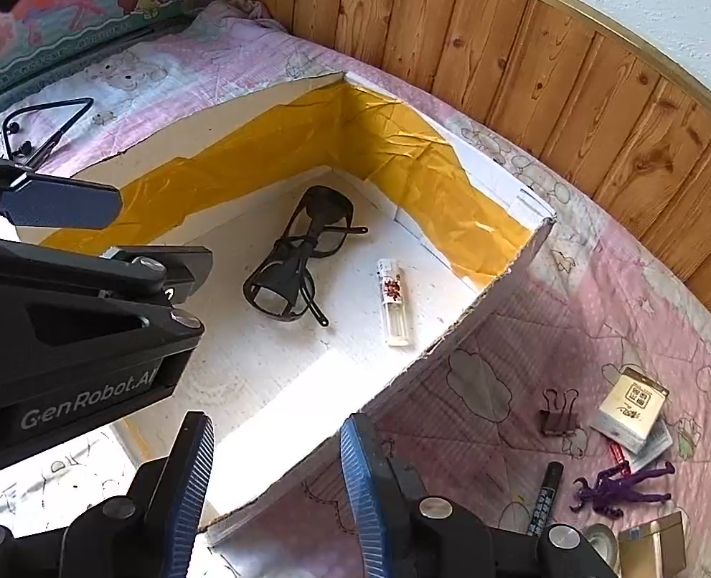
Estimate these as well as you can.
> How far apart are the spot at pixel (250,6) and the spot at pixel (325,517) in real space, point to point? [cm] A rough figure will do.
Just about 83 centimetres.
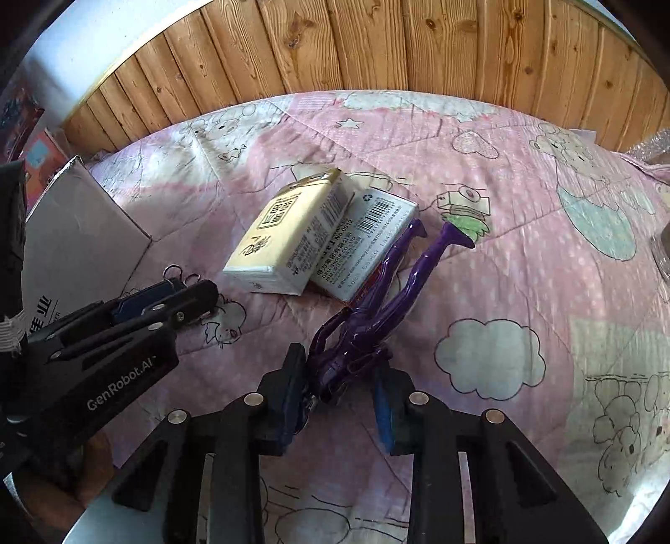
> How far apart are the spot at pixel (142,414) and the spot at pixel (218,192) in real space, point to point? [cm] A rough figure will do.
Just about 19 centimetres.
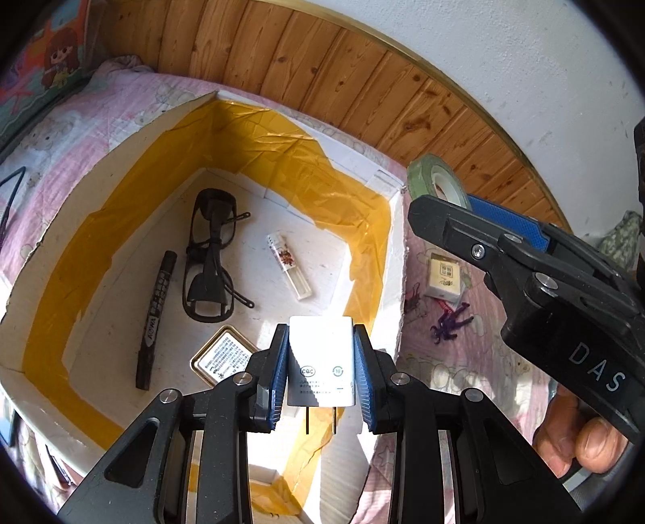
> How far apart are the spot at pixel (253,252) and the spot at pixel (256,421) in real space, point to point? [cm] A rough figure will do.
Just about 22 centimetres.
